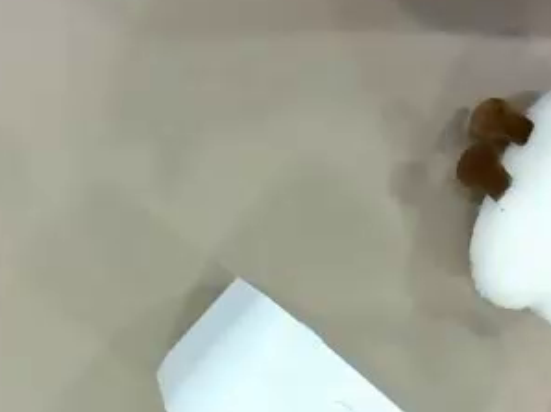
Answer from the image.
Query: What's the distance from my viewpoint to the surface at column 226, row 220?
Result: Looks like 25.9 centimetres.
Query: Is it the case that the surface at column 476, row 361 lies farther from the camera than the surface at column 48, row 259?
Result: yes
Query: Please report the distance between the lens and the surface at column 424, row 154.
Result: Close to 27.3 centimetres.
Query: Camera distance of the surface at column 439, row 257?
Result: About 27.7 centimetres from the camera.
